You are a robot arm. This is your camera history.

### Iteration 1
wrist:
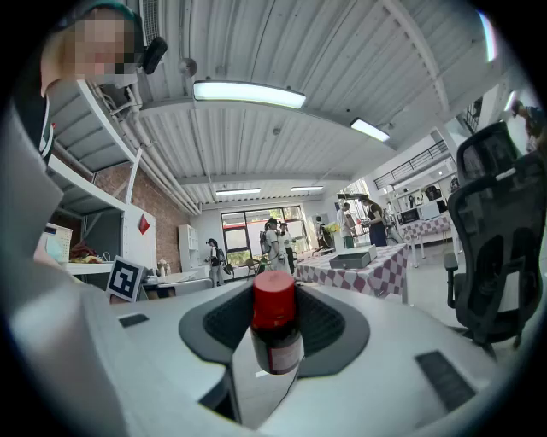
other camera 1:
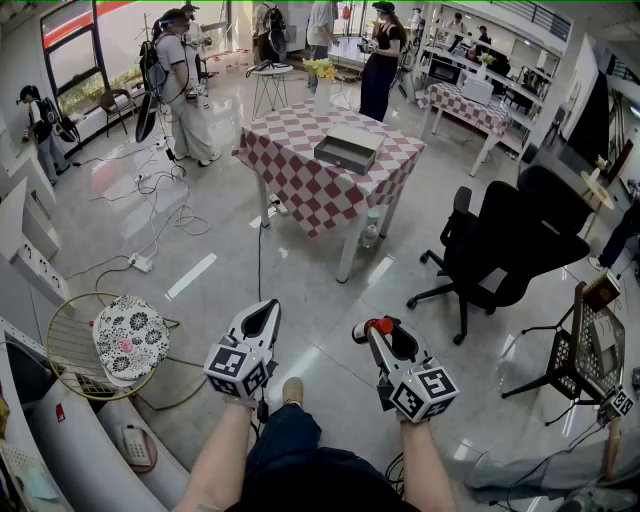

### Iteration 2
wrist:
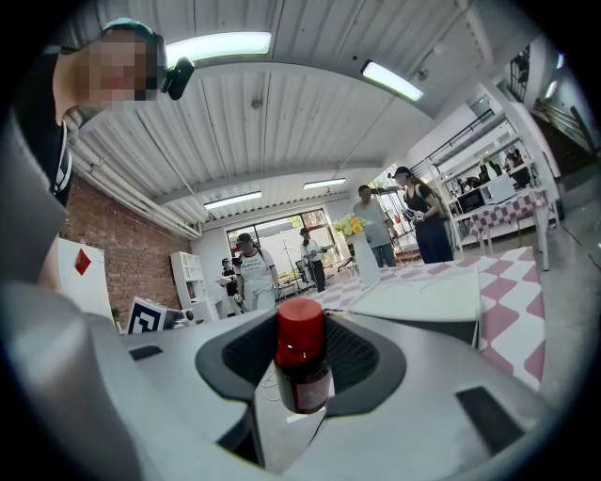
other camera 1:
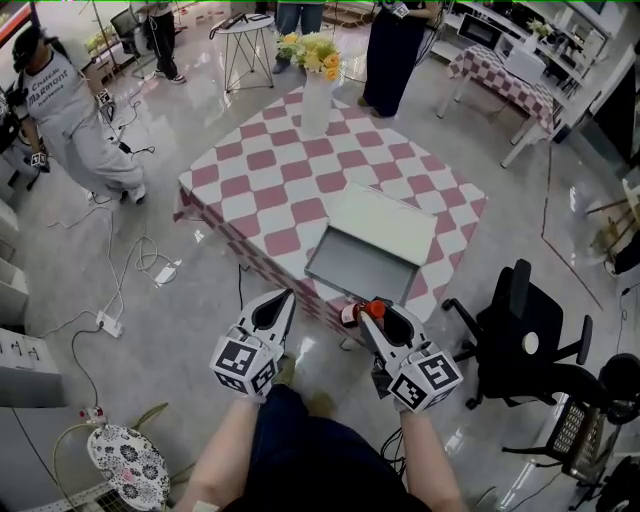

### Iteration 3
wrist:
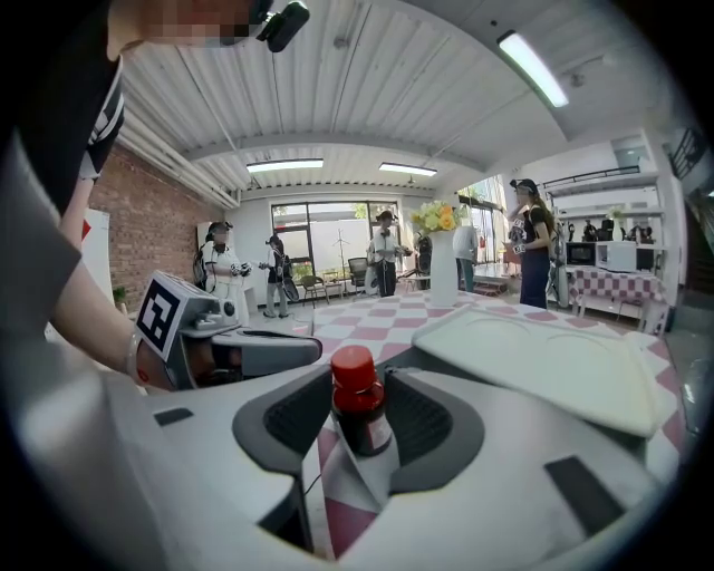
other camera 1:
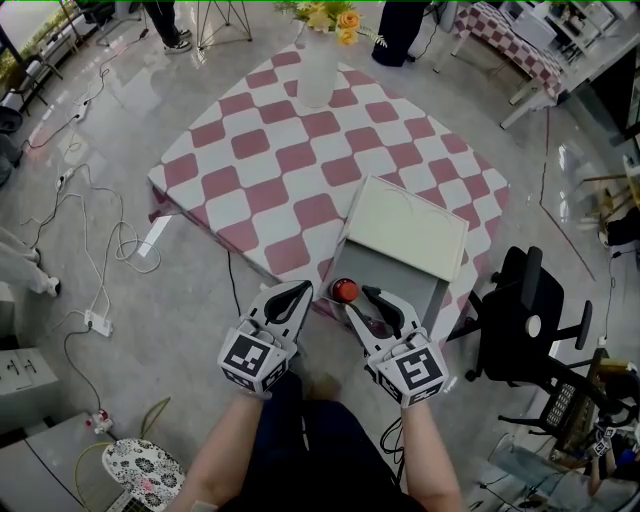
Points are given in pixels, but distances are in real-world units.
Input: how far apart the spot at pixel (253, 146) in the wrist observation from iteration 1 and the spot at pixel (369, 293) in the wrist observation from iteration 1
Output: 271 cm
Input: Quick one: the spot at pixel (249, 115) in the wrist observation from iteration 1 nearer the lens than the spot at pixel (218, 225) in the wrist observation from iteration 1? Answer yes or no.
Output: Yes
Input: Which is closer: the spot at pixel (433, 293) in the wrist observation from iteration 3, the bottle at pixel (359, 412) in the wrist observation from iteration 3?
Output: The bottle at pixel (359, 412) in the wrist observation from iteration 3
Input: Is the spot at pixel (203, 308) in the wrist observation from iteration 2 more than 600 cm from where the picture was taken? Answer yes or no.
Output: No
